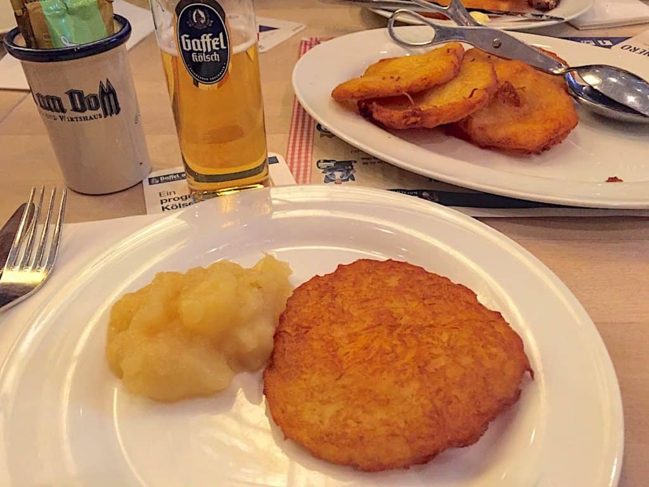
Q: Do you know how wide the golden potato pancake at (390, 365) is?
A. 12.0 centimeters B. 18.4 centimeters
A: A. 12.0 centimeters
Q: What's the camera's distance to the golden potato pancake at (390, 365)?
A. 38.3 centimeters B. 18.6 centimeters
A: A. 38.3 centimeters
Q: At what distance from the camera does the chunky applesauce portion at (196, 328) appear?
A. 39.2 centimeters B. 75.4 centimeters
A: A. 39.2 centimeters
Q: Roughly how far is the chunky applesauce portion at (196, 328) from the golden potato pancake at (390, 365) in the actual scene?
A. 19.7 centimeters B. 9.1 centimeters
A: B. 9.1 centimeters
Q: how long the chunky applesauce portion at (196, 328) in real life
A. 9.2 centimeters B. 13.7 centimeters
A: A. 9.2 centimeters
